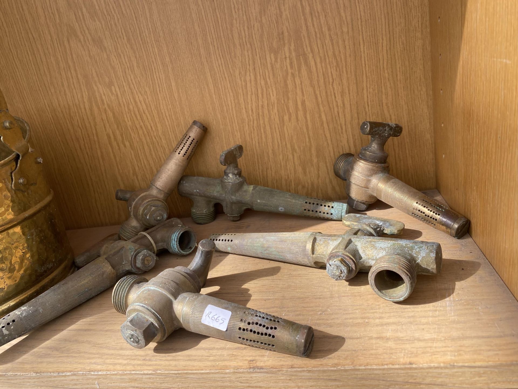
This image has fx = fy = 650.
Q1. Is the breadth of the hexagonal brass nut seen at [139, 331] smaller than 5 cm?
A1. yes

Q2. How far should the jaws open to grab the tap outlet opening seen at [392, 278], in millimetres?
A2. 45 mm

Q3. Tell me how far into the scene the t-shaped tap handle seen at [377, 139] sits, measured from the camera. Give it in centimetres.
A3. 77.3 cm

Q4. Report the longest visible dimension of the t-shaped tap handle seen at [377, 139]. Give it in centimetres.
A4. 4.9 cm

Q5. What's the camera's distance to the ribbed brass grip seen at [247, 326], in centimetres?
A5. 60.5 cm

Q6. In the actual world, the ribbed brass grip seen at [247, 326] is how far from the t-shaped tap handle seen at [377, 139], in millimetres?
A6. 294 mm

